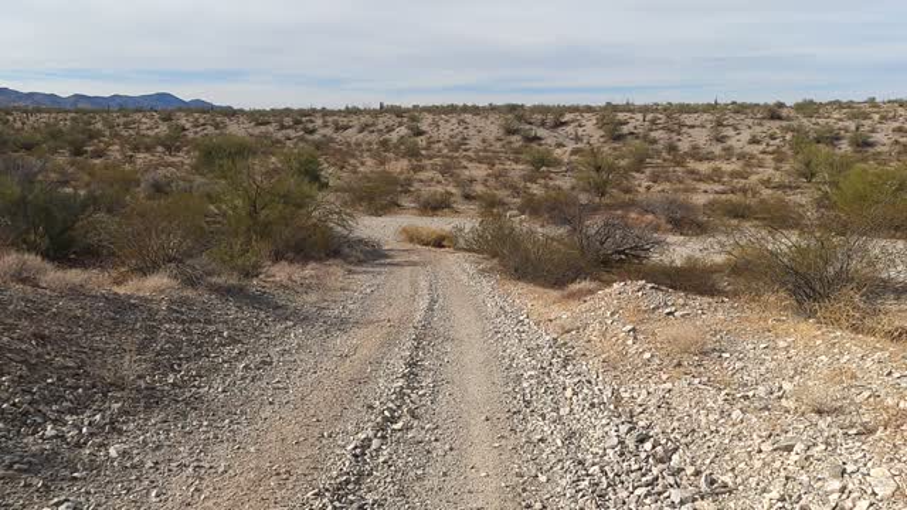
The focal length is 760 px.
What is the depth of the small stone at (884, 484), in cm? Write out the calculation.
Edges: (874, 468), (891, 497)
True size ~ 25.3 cm
Apparent size = sqrt((891 - 874)**2 + (497 - 468)**2) = 34 px
Depth = focal length * true size / apparent size = 760 * 25.3 / 34 = 565.5 cm
